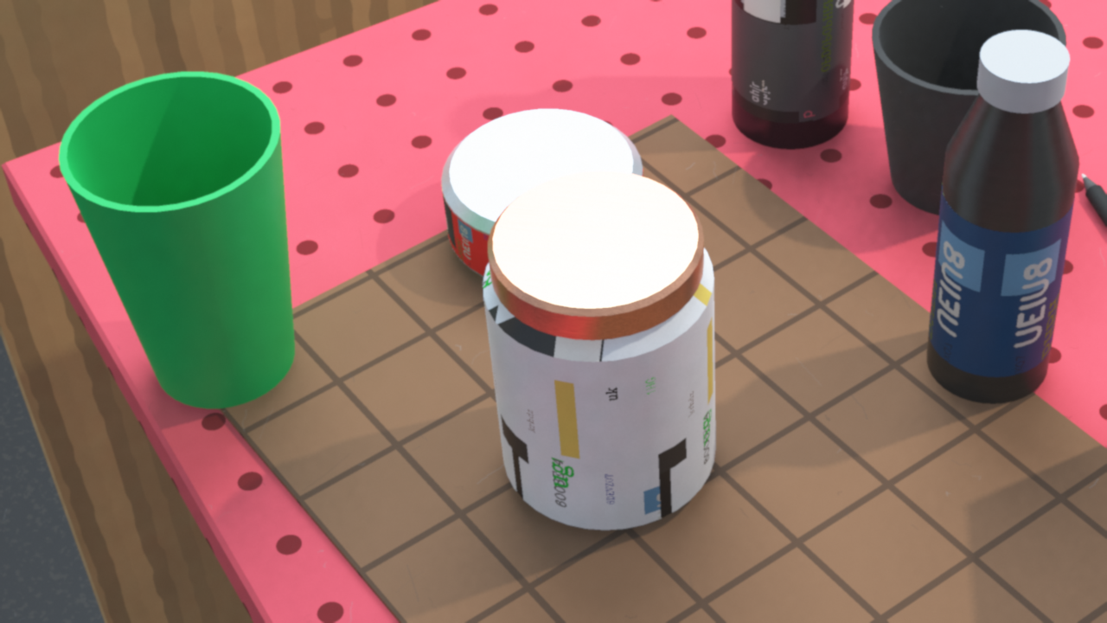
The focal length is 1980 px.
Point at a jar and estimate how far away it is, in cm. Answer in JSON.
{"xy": [602, 349], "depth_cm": 66.4}
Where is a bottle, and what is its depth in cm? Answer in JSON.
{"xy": [1004, 224], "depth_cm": 70.2}
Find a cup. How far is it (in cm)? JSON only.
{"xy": [199, 251], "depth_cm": 72.1}
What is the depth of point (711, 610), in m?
0.703
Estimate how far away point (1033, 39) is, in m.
0.686
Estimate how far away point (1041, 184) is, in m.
0.692
